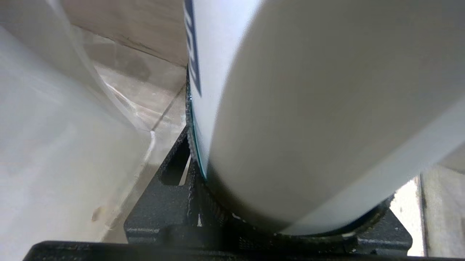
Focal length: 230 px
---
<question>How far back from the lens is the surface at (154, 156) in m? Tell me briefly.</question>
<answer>It's 0.356 meters away.</answer>
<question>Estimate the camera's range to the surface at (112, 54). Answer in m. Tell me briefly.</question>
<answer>The surface at (112, 54) sits about 0.450 meters away.</answer>
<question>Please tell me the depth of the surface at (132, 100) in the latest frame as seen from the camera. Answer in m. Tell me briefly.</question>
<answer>Around 0.406 meters.</answer>
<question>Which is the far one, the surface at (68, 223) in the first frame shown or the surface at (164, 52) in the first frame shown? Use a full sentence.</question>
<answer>The surface at (164, 52) in the first frame shown is further away.</answer>
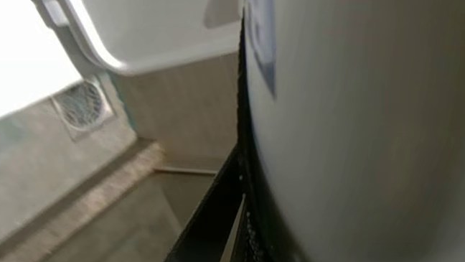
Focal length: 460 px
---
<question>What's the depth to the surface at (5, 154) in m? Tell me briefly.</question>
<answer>Looks like 0.810 meters.</answer>
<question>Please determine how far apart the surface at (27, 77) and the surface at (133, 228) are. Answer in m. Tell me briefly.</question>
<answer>roughly 0.599 meters</answer>
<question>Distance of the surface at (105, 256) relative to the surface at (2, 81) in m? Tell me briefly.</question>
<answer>Just about 0.588 meters.</answer>
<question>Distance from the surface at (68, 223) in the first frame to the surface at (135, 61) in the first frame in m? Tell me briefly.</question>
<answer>Roughly 0.311 meters in a straight line.</answer>
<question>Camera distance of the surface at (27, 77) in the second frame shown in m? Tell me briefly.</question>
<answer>Depth: 0.387 meters.</answer>
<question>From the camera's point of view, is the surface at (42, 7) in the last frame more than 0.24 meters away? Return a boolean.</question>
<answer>True</answer>
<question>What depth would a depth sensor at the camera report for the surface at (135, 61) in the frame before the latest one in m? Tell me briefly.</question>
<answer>I'd say 0.448 meters.</answer>
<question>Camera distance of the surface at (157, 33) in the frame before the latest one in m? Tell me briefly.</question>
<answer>It's about 0.409 meters away.</answer>
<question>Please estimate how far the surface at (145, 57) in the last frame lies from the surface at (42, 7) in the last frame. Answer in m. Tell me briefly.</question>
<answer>0.091 meters</answer>
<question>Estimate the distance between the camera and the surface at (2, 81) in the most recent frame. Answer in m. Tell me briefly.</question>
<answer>About 0.374 meters.</answer>
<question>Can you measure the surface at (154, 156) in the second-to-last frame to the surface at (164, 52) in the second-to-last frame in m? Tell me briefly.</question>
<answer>It comes to 0.206 meters.</answer>
